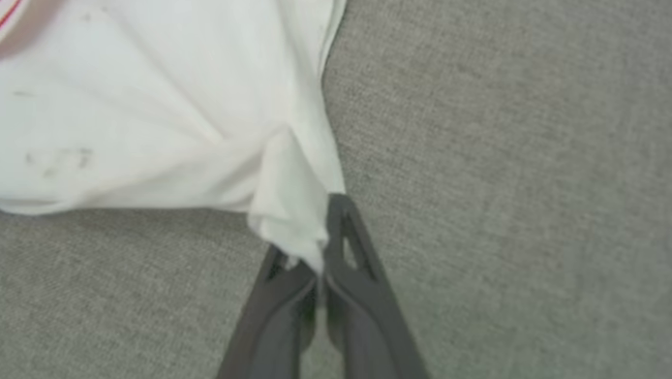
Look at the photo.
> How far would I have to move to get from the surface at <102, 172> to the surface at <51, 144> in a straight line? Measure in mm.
17 millimeters
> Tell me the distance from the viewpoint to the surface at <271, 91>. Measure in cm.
12.8 centimeters
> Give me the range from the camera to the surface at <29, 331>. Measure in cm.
12.3 centimeters
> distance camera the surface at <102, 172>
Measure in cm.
12.3 centimeters
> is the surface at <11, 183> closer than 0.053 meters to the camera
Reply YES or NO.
NO
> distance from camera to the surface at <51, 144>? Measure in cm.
12.4 centimeters
